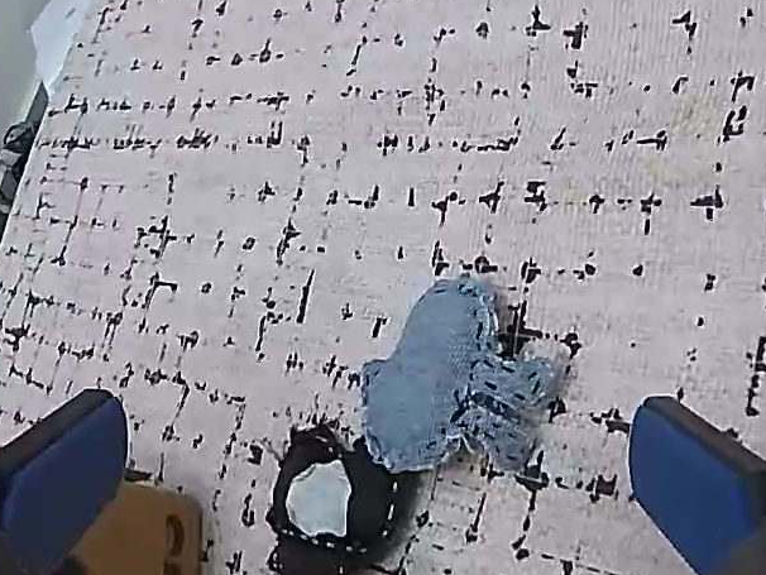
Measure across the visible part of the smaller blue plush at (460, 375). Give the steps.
Actual size ~ 5.2 cm
Opposite edges: (460, 278), (460, 445)
Apparent size = 445 - 278 = 167 px
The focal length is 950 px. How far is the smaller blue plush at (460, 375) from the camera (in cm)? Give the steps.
Depth = focal length * actual size / apparent size = 950 * 5.2 / 167 = 29.6 cm
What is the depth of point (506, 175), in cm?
30.6
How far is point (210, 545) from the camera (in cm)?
34.0
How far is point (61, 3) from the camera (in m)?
1.38
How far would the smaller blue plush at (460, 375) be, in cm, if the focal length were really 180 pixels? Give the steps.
Depth = focal length * actual size / apparent size = 180 * 5.2 / 167 = 5.6 cm
